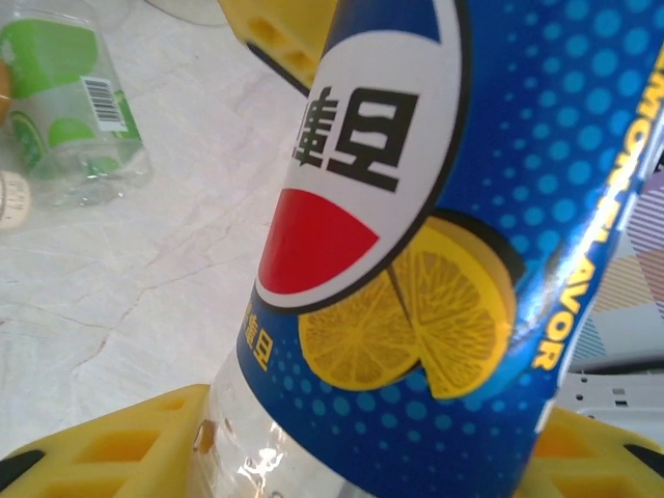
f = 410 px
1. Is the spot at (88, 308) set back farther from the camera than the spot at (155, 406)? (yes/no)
Yes.
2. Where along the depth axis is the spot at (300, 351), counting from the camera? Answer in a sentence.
It's about 5.8 centimetres away.
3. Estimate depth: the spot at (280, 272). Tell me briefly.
6.3 centimetres, roughly.
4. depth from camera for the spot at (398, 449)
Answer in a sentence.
It's 5.0 centimetres away.
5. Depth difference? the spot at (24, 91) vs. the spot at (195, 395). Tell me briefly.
by 13.9 centimetres
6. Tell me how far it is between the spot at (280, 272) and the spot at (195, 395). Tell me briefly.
Estimated: 3.7 centimetres.
